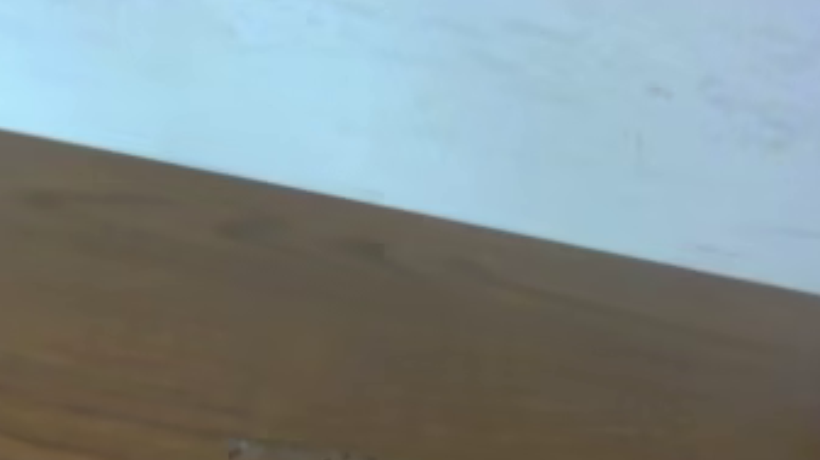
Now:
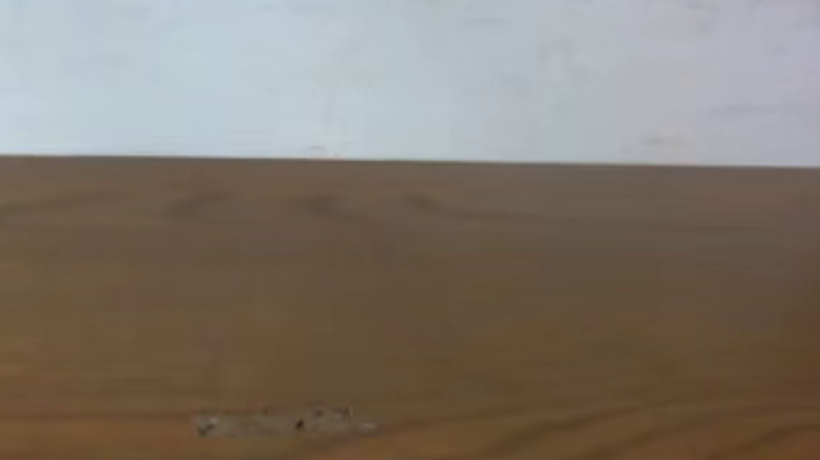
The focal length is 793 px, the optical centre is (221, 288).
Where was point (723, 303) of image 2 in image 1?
[754, 421]
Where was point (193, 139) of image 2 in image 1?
[255, 162]
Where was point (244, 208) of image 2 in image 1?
[295, 239]
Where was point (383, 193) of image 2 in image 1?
[432, 249]
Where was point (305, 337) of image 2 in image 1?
[340, 378]
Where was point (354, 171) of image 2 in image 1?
[406, 222]
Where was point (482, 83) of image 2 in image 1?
[549, 161]
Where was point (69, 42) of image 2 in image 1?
[155, 47]
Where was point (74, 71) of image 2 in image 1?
[153, 75]
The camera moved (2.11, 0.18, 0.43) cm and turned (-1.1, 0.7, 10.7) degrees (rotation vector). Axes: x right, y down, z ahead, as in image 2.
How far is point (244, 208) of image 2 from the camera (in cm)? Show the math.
Match in image 1: (295, 239)
Lens distortion: small
Corrected for the turn = (295, 239) rotated by (1.1, -0.7, -10.7) degrees = (274, 212)
Disparity in x = 274 − 244 = 30 px
Pixels from centre = 274 − 221 = 53 px
Depth = (focal length × move right − pixels from centre × move ahead) ÷ disparity = (793 × 2.11 − 53 × 0.43) ÷ 30 = (1673.23 − 22.79) ÷ 30 = 1650.44 ÷ 30 = 55.0 cm
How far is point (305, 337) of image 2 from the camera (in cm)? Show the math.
Match in image 1: (340, 378)
Lens distortion: small
Corrected for the turn = (340, 378) rotated by (1.1, -0.7, -10.7) degrees = (343, 340)
Disparity in x = 343 − 305 = 38 px
Pixels from centre = 343 − 221 = 122 px
Depth = (focal length × move right − pixels from centre × move ahead) ÷ disparity = (793 × 2.11 − 122 × 0.43) ÷ 38 = (1673.23 − 52.46) ÷ 38 = 1620.77 ÷ 38 = 42.7 cm
